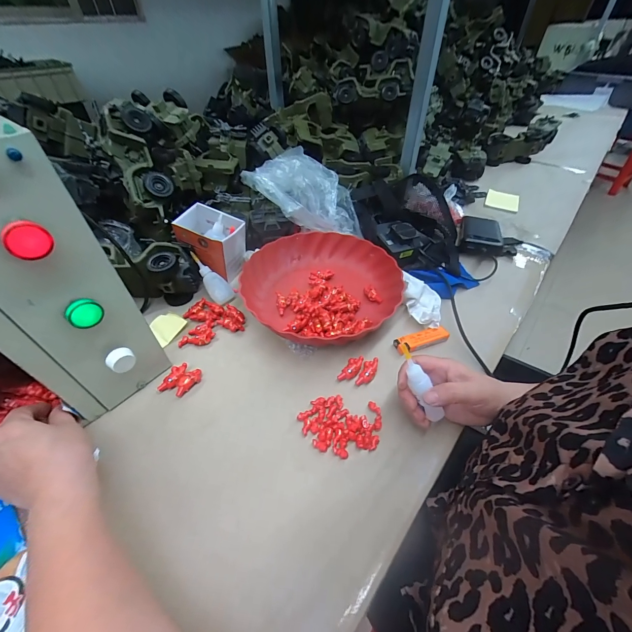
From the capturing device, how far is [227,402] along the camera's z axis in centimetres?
36.9

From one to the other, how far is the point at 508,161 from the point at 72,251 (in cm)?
123.5

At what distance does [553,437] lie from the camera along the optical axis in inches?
8.46

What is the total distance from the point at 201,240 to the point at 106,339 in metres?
0.21

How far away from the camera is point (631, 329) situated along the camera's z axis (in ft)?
0.87

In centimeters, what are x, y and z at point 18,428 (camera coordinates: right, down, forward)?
(-25.8, 9.8, 25.7)

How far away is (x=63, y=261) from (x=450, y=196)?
78.5 centimetres

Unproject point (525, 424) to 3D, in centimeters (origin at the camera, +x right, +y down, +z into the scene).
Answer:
(17.8, 9.3, 25.3)

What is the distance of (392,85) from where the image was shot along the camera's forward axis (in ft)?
2.68

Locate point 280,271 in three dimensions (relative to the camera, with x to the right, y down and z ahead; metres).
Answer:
(-0.063, -0.079, 0.523)

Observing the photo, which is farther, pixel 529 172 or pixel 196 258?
pixel 529 172

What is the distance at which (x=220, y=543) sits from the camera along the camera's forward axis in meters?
0.27

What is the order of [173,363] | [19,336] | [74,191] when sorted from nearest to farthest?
[19,336] < [173,363] < [74,191]

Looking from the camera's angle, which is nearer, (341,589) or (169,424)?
(341,589)

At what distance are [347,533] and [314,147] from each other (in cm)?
79.5

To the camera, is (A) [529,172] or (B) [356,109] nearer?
(B) [356,109]

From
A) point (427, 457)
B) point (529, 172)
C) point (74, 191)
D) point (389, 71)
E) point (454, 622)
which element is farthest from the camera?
point (529, 172)

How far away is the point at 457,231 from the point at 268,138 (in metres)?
0.48

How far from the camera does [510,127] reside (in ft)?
4.40

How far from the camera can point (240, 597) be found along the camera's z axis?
0.807 feet

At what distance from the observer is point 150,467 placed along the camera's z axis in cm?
30.9

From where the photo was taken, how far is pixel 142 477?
303mm

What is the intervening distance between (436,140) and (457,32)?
661mm
